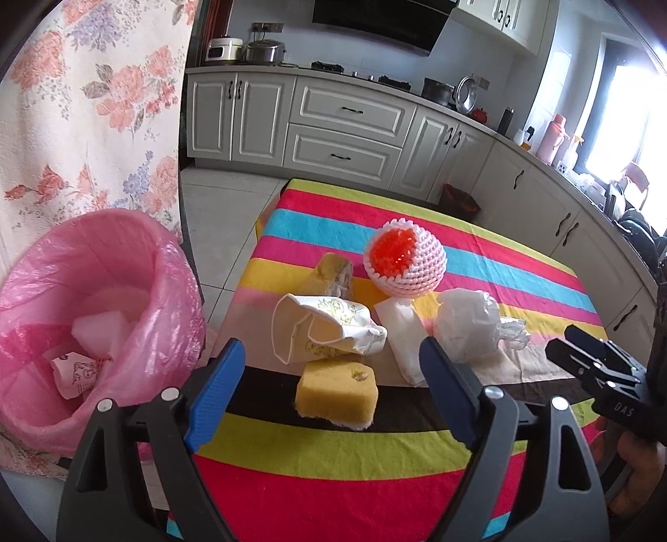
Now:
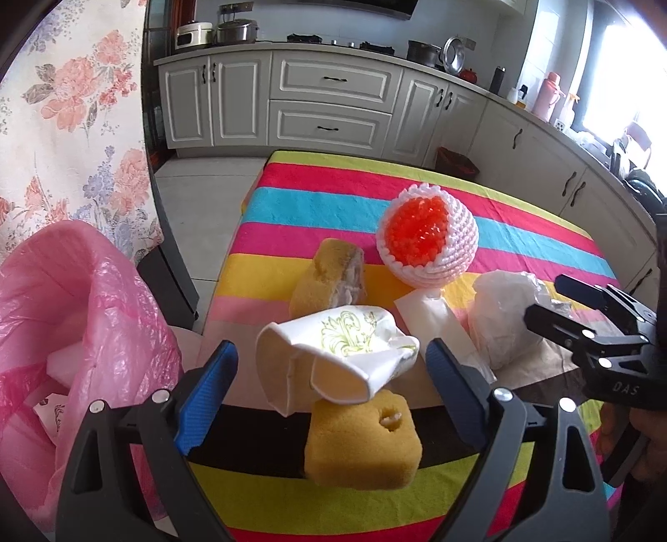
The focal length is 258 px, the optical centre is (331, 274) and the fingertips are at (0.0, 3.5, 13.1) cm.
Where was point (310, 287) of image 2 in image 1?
[312, 283]
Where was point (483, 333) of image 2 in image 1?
[442, 335]
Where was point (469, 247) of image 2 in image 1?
[435, 268]
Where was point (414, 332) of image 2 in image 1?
[385, 325]
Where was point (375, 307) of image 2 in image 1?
[357, 303]
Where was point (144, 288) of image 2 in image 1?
[191, 271]
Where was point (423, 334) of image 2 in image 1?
[391, 327]
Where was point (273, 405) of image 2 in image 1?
[278, 357]
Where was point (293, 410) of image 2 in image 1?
[291, 360]
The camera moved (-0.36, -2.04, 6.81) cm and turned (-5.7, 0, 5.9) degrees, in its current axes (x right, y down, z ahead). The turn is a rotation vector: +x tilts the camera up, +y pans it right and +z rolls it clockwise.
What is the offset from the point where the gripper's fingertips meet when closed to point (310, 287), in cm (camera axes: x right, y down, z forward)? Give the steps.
Same point in image 1: (312, 283)
Lens distortion: small
Corrected for the turn = (312, 283) rotated by (5.7, 0, -5.9) degrees = (312, 259)
Shift in y = 259 - 287 = -28 px
Pixels from centre = 259 - 274 = -15 px
Depth = (focal length * move down - pixels from centre * move ahead) / shift = (258 * (-2.04) - (-15) * 6.81) / (-28) = (-526.32 - (-102.15)) / (-28) = -424.17 / (-28) = 15.1 cm
Right of the camera = (x - centre x) * depth / focal length = (310 - 331) * 15.1 / 258 = -1.2 cm
Down from the camera = (y - centre y) * depth / focal length = (287 - 274) * 15.1 / 258 = 0.8 cm
From the fingertips = (right, down, depth) - fingertips = (-1.2, 0.8, 15.1) - (0.0, 3.5, 13.1) = (-1.2, -2.7, 2.0) cm
Would closing now pinch that exact spot? no
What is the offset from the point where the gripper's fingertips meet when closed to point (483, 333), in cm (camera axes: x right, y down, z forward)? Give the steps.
Same point in image 1: (442, 335)
Lens distortion: too large to triangulate
Depth ~ 16.9 cm
Right of the camera ~ 11.7 cm
Down from the camera ~ 4.6 cm
From the fingertips = (right, down, depth) - fingertips = (11.7, 4.6, 16.9) - (0.0, 3.5, 13.1) = (11.7, 1.1, 3.8) cm
Would closing now pinch that exact spot? no
